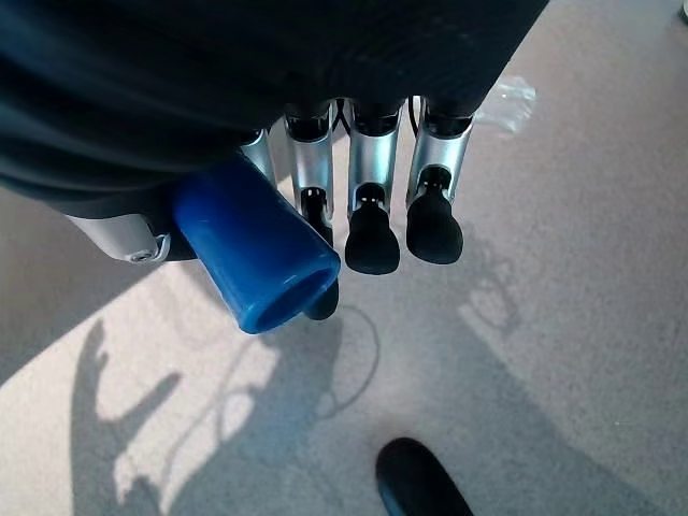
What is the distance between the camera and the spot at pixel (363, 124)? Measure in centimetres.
12.3 centimetres
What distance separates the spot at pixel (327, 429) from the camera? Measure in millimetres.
376 millimetres
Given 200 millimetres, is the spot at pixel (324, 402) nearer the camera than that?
No
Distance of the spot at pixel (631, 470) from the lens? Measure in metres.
0.349 metres
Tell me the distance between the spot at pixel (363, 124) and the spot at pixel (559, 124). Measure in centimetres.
49.1 centimetres
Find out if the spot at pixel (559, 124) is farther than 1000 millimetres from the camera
No
